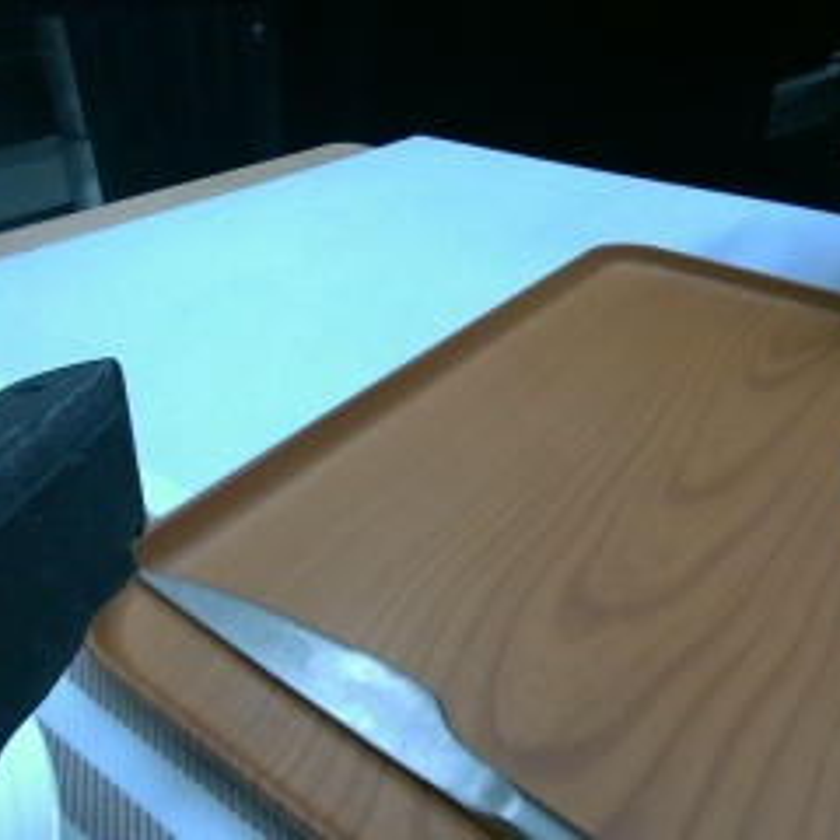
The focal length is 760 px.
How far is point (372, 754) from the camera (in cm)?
18.2
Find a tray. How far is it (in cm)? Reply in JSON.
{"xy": [684, 456], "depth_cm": 29.4}
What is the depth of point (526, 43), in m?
0.979
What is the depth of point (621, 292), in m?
0.430
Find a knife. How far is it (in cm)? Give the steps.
Location: (355, 691)
Edge pixels: (349, 730), (390, 668)
Apparent size = √((390 − 349)² + (730 − 668)²) = 74 px
Real size ≈ 1.9 cm
Distance = focal length × real size / apparent size = 760 × 1.9 / 74 = 19.5 cm
